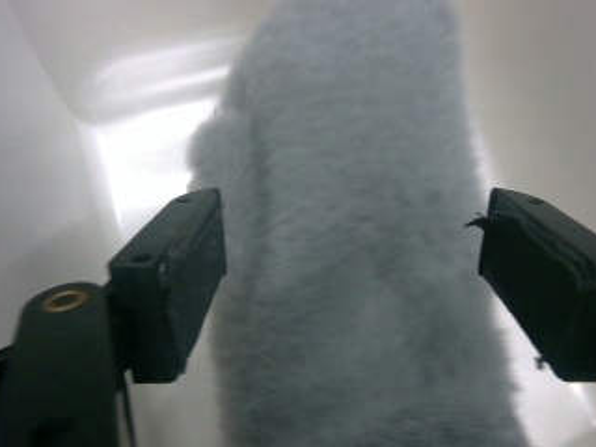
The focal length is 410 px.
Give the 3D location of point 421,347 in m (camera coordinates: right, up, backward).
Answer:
(0.054, -0.054, -0.173)

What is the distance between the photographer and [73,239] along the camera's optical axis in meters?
0.177

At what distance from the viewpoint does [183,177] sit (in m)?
0.189

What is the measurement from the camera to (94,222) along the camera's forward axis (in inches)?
7.07

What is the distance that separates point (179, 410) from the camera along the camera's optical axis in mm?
164

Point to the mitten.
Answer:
[352, 280]

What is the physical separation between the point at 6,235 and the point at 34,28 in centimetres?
8.7

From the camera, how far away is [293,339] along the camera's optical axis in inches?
6.61

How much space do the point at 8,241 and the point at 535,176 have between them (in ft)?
0.831

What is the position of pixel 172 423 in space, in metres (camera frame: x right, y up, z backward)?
(-0.049, -0.079, -0.162)

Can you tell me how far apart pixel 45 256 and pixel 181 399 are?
81 millimetres

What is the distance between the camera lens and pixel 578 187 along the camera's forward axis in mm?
205

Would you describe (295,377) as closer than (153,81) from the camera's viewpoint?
Yes

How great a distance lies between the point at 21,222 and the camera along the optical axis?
17.6 centimetres

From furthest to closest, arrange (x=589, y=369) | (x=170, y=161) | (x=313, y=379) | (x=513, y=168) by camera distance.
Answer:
(x=513, y=168) > (x=170, y=161) > (x=313, y=379) > (x=589, y=369)

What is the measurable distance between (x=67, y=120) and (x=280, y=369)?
0.477ft

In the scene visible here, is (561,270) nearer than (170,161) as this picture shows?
Yes

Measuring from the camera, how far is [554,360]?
0.078 metres
